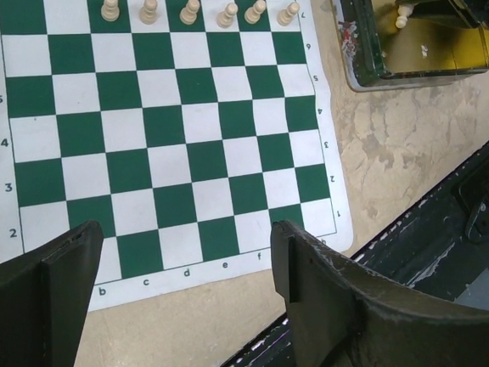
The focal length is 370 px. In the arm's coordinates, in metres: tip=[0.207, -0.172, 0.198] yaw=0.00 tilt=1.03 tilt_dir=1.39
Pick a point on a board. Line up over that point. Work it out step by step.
Board: pixel (160, 128)
Where the gripper would land: (139, 229)
Offset right in the picture ≈ 0.016 m
Offset up in the picture ≈ 0.092 m
Picture right, in the arm's axes = (cos(yaw), sin(yaw)) = (cos(0.00), sin(0.00)) = (1.000, 0.000)
Picture up, in the arm's axes = (-sin(yaw), cos(yaw)) = (0.000, 1.000)
Move = offset right × picture right + offset up × picture up = 0.016 × (1.000, 0.000) + 0.092 × (0.000, 1.000) = (0.016, 0.092) m
New position = tip + move = (0.207, -0.172) + (0.016, 0.092) = (0.223, -0.080) m
Length of the move = √(0.016² + 0.092²) = 0.093 m
Lined up to begin with (within 0.02 m)? 0.093 ≥ 0.02, so no
